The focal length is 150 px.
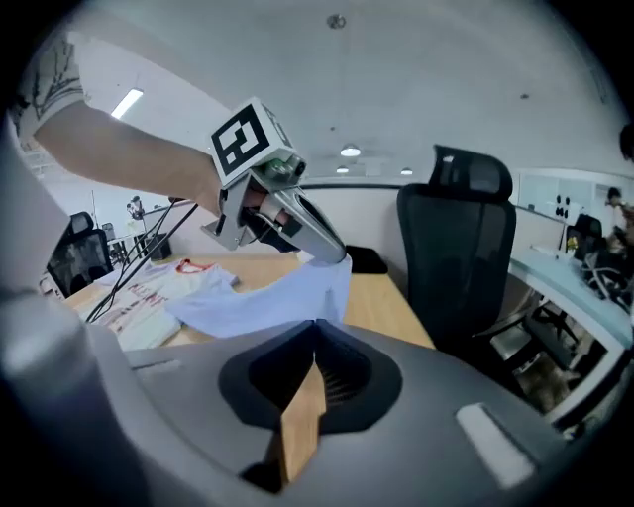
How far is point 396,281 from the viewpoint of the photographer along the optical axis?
59.2 centimetres

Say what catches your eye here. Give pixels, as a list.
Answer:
- sleeve (266, 303)

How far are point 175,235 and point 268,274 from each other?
634 mm

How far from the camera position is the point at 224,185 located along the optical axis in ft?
0.408

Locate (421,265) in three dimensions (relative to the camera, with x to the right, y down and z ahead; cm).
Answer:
(33.5, 5.7, 41.7)

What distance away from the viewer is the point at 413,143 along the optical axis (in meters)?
3.960

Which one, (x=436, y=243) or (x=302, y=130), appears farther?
(x=302, y=130)

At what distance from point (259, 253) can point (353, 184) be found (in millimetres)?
458

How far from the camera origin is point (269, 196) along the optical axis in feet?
0.458

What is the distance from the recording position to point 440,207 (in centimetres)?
39.3

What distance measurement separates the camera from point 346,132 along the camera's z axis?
3.932 m

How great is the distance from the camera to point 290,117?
293.8 centimetres

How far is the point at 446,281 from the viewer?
395 millimetres

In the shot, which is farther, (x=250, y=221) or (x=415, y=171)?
(x=415, y=171)

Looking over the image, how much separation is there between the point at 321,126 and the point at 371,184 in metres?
4.563

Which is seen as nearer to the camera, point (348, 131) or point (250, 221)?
point (250, 221)

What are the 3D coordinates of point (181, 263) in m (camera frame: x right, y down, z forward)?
(-0.530, 0.064, 0.476)

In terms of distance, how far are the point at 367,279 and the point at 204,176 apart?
1.283ft
